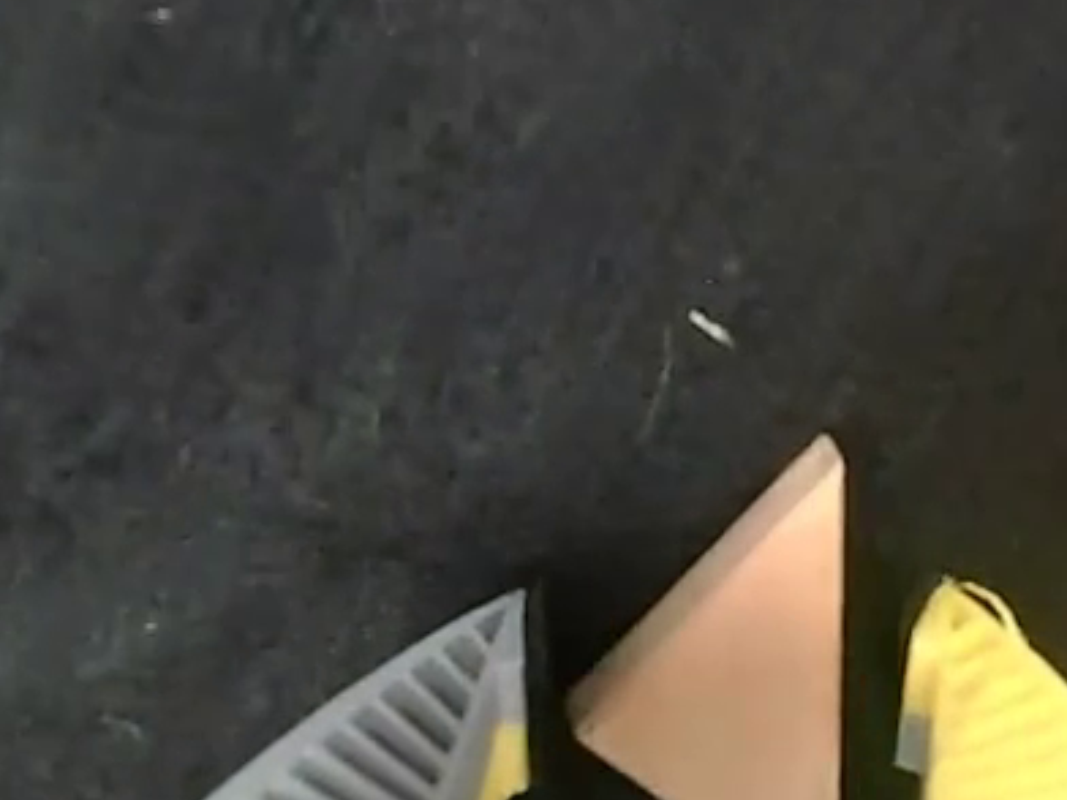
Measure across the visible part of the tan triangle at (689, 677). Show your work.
Physical size ≈ 2.4 cm
Endpoints: (586, 676), (842, 679)
Size in pixels = √((842 - 586)² + (679 - 676)²) = 256 px
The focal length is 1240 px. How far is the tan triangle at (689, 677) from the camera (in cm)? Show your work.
Distance = focal length · physical size / size in pixels = 1240 · 2.4 / 256 = 11.6 cm
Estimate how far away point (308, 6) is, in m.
0.099
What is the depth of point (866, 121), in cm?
10.4
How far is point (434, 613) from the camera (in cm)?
11.5
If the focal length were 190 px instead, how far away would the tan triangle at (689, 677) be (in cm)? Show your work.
Distance = focal length · physical size / size in pixels = 190 · 2.4 / 256 = 1.8 cm
